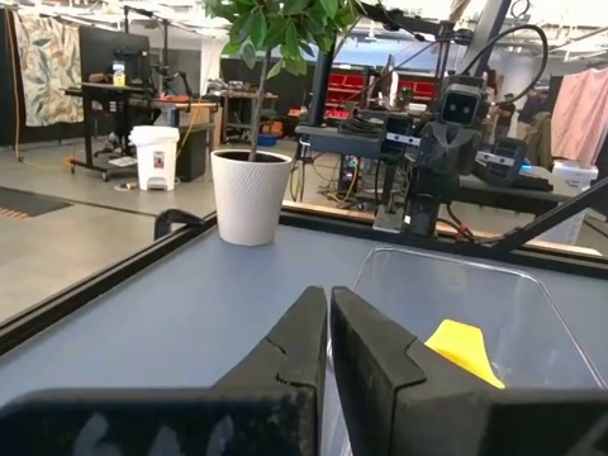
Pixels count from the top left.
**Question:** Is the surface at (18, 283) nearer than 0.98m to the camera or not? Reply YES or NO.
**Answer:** NO

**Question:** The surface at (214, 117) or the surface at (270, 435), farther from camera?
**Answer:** The surface at (214, 117)

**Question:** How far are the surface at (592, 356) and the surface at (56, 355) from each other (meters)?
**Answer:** 0.55m

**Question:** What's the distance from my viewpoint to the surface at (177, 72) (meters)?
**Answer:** 4.92m

